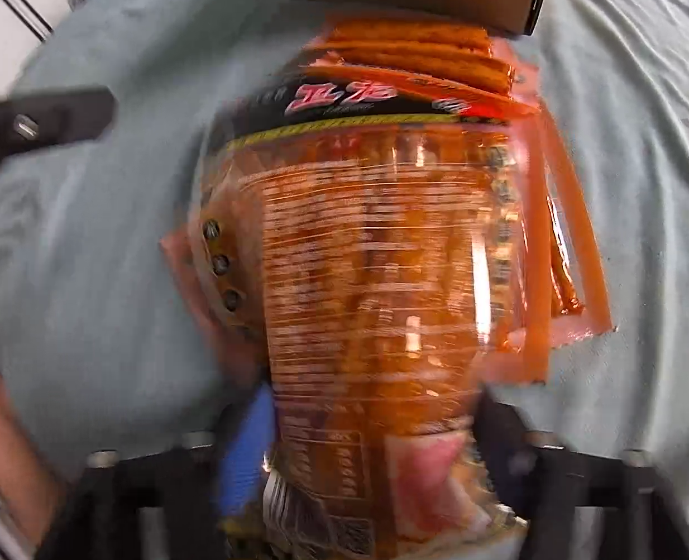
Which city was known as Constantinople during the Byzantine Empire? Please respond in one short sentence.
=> The city is now known as Istanbul.
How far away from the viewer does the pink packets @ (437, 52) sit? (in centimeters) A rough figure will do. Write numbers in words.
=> eleven centimetres
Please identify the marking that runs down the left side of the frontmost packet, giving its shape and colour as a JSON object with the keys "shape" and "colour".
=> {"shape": "round dots", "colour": "black"}
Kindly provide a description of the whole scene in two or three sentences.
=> Several transparent packets of orange-brown, stick-shaped food lie in a pile on a wrinkled blue-green cloth. The frontmost packet is covered in fine printed text and is blurred, with black gripper parts visible near the bottom of the view. The edge of a box can be seen at the top, and part of a person's skin appears at the lower left.
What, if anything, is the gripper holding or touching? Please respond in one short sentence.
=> The gripper appears to be holding the lower part of a transparent packet with orange-brown contents.
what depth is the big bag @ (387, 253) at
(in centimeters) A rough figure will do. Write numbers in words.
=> eight centimetres
